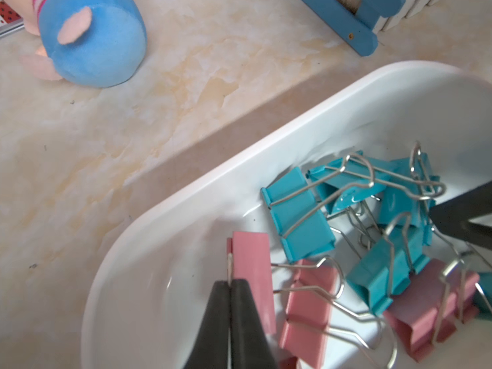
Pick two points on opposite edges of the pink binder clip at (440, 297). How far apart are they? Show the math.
Actual size: about 5.4 cm
Edge pixels: (397, 334), (473, 271)
Apparent size = sqrt((473 - 397)^2 + (334 - 271)^2) = 99 px
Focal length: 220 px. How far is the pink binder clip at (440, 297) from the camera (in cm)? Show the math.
Distance = focal length * actual size / apparent size = 220 * 5.4 / 99 = 12.0 cm
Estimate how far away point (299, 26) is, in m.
0.239
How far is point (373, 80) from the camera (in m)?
0.135
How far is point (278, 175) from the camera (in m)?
0.165
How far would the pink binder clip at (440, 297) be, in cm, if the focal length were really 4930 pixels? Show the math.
Distance = focal length * actual size / apparent size = 4930 * 5.4 / 99 = 268.9 cm
